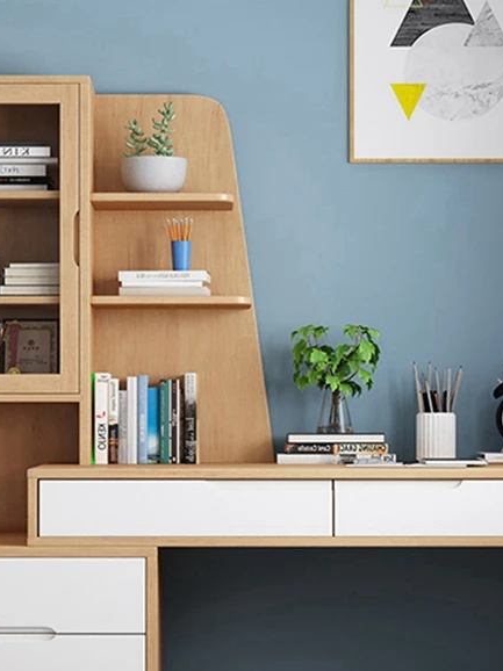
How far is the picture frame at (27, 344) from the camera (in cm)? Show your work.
Edge pixels: (3, 348), (58, 348)
Physical span parallel to the image plane ~ 13.6 cm
Span in pixels = 58 - 3 = 55 px
Focal length ~ 1070 px
Distance = focal length * physical span / span in pixels = 1070 * 13.6 / 55 = 264.6 cm
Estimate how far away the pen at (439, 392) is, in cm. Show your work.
Edge pixels: (437, 368), (441, 411)
Physical span parallel to the image plane ~ 11.8 cm
Span in pixels = sqrt((441 - 437)**2 + (411 - 368)**2) = 43 px
Distance = focal length * physical span / span in pixels = 1070 * 11.8 / 43 = 293.6 cm
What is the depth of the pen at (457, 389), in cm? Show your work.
Edge pixels: (461, 366), (451, 411)
Physical span parallel to the image plane ~ 12.1 cm
Span in pixels = sqrt((461 - 451)**2 + (411 - 366)**2) = 46 px
Distance = focal length * physical span / span in pixels = 1070 * 12.1 / 46 = 281.5 cm
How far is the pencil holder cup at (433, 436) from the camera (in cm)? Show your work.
Edge pixels: (434, 411), (434, 459)
Physical span parallel to the image plane ~ 12.4 cm
Span in pixels = 459 - 411 = 48 px
Distance = focal length * physical span / span in pixels = 1070 * 12.4 / 48 = 276.4 cm
